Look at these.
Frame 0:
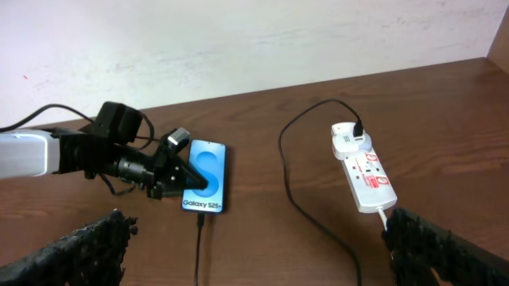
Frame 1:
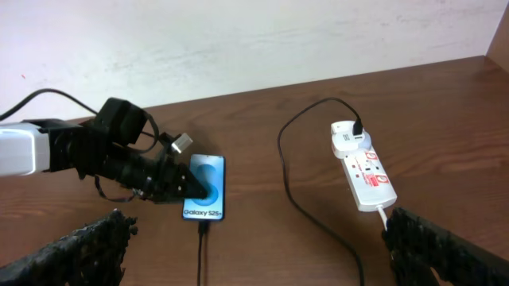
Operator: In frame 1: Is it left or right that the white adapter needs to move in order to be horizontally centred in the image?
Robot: Left
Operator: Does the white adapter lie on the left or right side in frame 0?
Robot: Right
